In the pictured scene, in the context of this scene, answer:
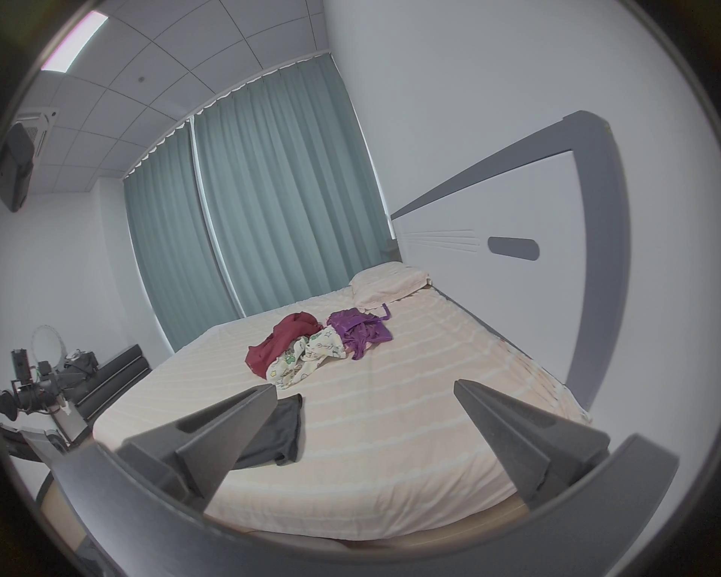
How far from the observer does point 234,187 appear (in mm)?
1634

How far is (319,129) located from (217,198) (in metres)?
1.259

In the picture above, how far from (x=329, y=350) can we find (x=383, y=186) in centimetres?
137.1

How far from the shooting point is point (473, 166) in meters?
0.356

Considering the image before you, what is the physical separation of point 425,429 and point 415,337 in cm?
33.9

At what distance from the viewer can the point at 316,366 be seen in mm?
620

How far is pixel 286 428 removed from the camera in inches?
14.63

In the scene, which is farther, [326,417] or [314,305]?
[314,305]

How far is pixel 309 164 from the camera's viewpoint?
1622 millimetres

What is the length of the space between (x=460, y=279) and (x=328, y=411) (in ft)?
1.871

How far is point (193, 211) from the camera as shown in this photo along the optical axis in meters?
1.656

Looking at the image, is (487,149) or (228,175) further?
(228,175)

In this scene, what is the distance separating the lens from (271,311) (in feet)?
5.152

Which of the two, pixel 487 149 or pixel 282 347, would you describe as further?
pixel 282 347

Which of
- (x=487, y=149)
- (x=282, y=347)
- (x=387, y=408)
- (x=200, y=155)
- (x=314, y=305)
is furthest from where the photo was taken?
(x=200, y=155)

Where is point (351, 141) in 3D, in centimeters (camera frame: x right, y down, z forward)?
(-7.7, -139.7, 157.8)

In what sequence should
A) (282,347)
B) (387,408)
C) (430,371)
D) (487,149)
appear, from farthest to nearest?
(282,347) > (430,371) > (387,408) > (487,149)

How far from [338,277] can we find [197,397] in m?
1.519

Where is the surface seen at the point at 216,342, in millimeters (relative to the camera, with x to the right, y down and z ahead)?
(-1028, 384, 1181)

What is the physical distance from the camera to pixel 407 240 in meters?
1.182

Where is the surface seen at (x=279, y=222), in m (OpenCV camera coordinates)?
(-0.782, -0.638, 1.753)

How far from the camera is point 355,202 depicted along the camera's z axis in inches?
68.77

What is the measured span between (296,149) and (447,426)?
2.183 meters
